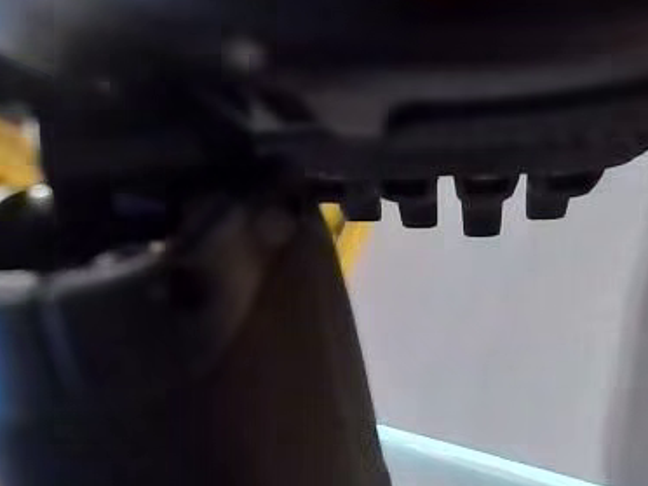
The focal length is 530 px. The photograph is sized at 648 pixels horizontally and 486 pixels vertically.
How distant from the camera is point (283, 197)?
2.20 inches

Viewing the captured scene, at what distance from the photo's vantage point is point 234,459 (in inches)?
2.13

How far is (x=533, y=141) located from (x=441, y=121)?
0.034 ft

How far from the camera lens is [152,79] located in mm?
54

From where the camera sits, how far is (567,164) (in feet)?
0.192

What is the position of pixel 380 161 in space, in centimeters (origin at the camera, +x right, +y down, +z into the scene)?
(0.6, -0.9, 5.7)

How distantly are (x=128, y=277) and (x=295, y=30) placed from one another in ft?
0.088

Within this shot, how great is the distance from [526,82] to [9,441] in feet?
0.188

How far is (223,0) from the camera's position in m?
0.051

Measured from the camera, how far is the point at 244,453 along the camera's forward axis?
54mm

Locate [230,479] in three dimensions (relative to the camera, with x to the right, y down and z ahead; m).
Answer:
(-0.009, 0.024, 0.055)

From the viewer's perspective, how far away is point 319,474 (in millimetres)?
60

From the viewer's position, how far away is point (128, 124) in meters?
0.056

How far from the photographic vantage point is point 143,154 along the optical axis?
0.056m

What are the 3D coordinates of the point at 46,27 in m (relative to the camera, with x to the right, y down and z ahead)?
(-0.025, -0.020, 0.053)

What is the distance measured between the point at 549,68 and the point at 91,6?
4.3 centimetres
